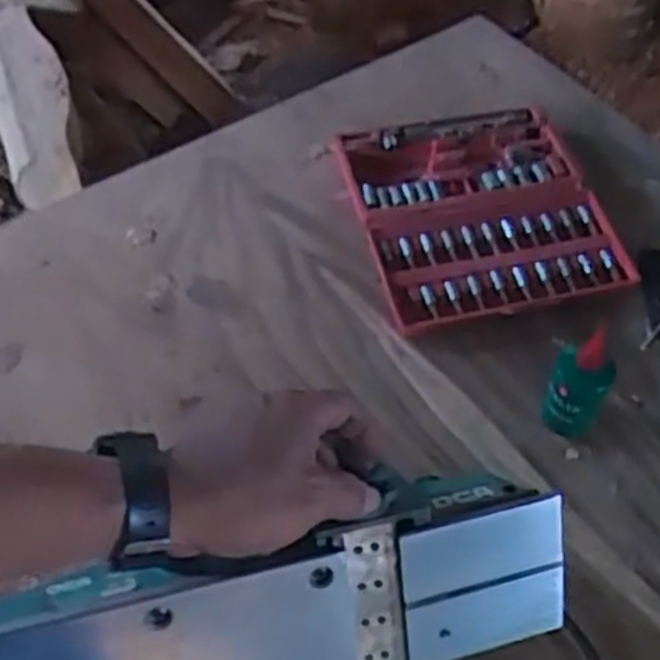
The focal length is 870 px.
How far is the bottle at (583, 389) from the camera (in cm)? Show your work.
Opposite edges: (605, 329), (553, 431)
Physical span ≈ 9.1 cm
Span in pixels = √((605 − 553)² + (431 − 329)²) = 114 px
Distance = focal length × physical span ÷ span in pixels = 870 × 9.1 ÷ 114 = 69.4 cm
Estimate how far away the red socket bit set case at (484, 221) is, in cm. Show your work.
Opposite edges: (371, 250), (597, 198)
Physical span ≈ 22.8 cm
Span in pixels = √((597 − 371)² + (250 − 198)²) = 232 px
Distance = focal length × physical span ÷ span in pixels = 870 × 22.8 ÷ 232 = 85.5 cm
